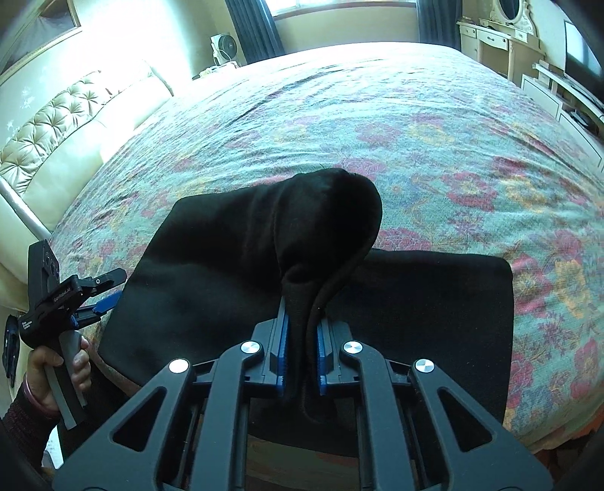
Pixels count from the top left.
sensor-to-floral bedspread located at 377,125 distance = 38.0 cm
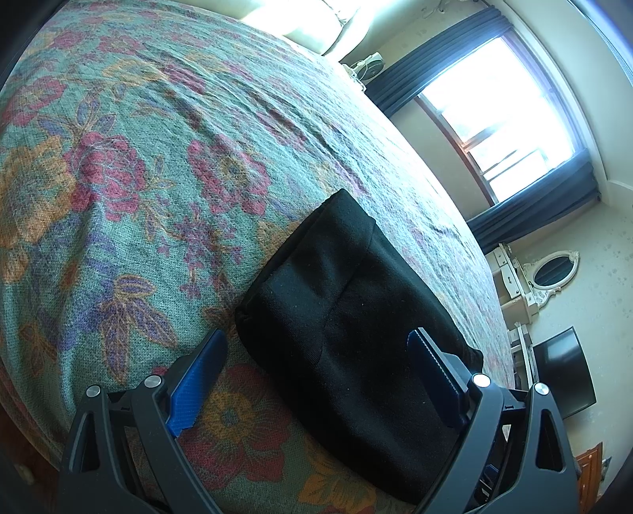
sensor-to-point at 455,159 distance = 258.3 cm
